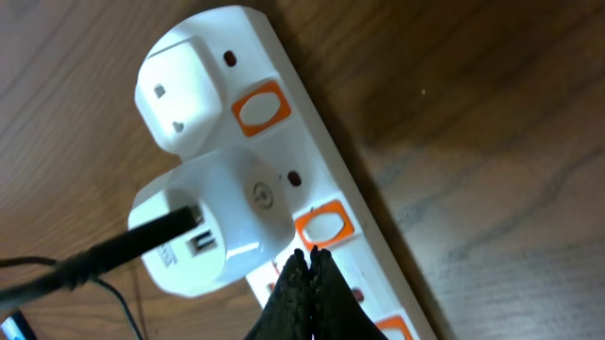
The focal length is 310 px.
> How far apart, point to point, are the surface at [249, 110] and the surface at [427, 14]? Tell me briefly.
My estimate is 77mm.
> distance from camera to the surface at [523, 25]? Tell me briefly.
101mm.
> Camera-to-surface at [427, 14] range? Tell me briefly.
Depth: 112mm.
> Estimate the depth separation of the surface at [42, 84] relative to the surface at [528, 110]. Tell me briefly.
It's 129mm deeper.
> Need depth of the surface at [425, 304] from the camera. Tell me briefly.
Roughly 140mm from the viewpoint.
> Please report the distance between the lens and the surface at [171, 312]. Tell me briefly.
Close to 236mm.
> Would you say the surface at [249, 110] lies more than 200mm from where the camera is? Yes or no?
No
